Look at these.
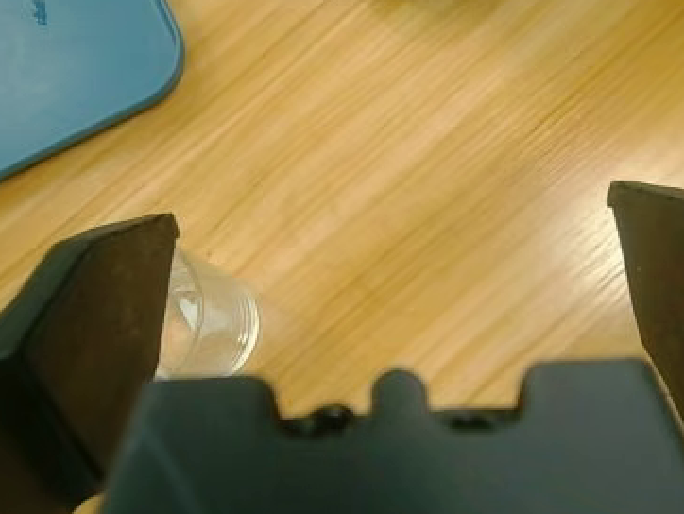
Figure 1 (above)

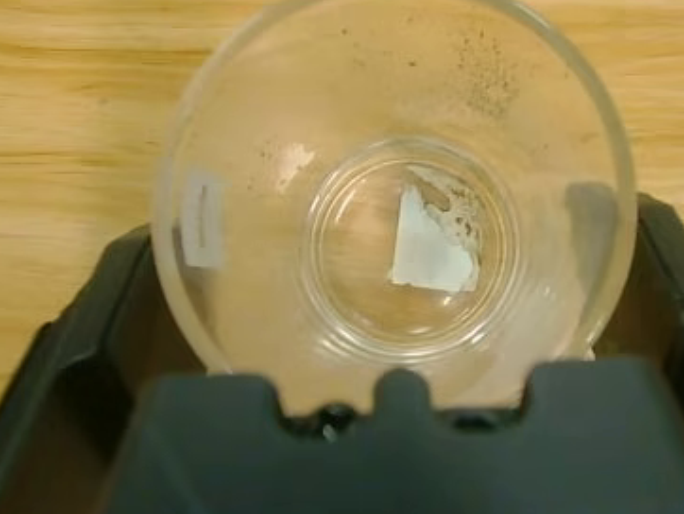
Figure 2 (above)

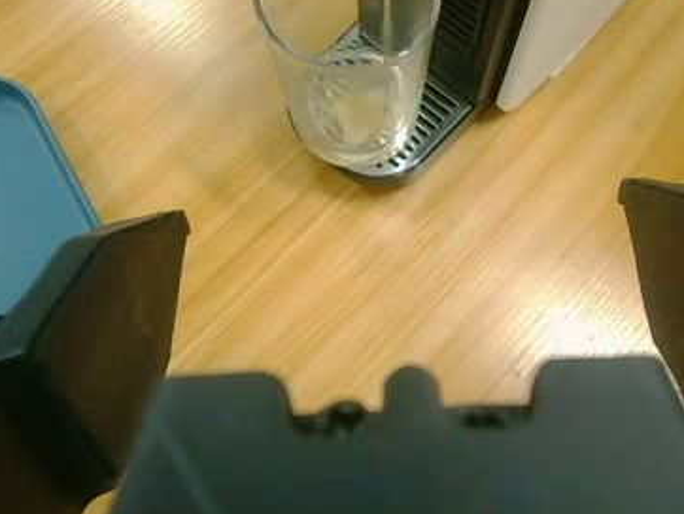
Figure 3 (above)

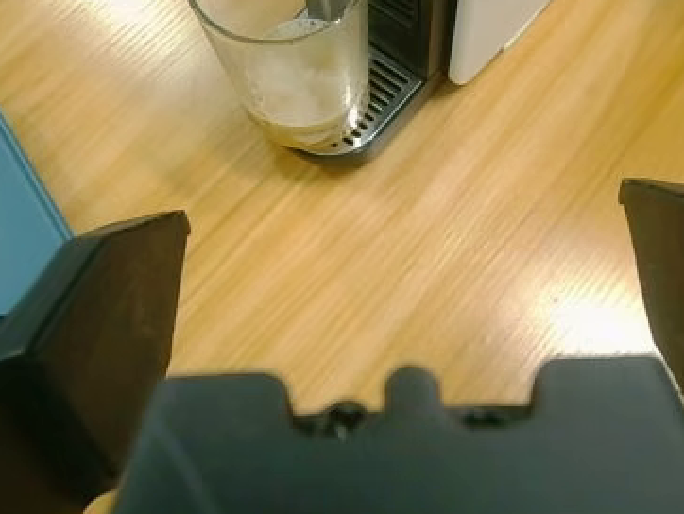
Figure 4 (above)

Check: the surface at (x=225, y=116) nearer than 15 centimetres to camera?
No.
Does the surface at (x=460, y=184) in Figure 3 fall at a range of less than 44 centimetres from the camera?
Yes.
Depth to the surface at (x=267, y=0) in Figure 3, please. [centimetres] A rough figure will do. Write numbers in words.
Twenty-three centimetres.
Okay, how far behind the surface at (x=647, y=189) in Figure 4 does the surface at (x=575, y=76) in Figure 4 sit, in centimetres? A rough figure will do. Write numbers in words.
Twenty-two centimetres.
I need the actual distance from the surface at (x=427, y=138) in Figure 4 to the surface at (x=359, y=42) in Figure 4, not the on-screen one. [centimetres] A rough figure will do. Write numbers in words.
Nine centimetres.
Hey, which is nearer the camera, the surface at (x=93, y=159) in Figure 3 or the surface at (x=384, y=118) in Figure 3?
The surface at (x=384, y=118) in Figure 3.
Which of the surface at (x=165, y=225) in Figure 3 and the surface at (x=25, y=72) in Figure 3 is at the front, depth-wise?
The surface at (x=165, y=225) in Figure 3.
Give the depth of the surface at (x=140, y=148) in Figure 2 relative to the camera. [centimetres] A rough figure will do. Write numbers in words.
Eighteen centimetres.
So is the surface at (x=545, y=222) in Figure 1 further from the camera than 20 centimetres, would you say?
Yes.
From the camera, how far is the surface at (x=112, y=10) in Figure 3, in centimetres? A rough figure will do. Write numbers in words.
Thirty-five centimetres.
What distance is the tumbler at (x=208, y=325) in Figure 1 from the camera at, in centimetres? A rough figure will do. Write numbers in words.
Thirty centimetres.
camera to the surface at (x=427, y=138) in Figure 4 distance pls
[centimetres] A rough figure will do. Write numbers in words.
Thirty-two centimetres.
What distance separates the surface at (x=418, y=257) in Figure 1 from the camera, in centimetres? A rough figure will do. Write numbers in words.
Thirty centimetres.
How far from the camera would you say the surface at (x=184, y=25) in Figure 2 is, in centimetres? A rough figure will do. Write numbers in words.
Eighteen centimetres.
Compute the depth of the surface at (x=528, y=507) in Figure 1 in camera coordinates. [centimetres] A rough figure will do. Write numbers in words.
Four centimetres.
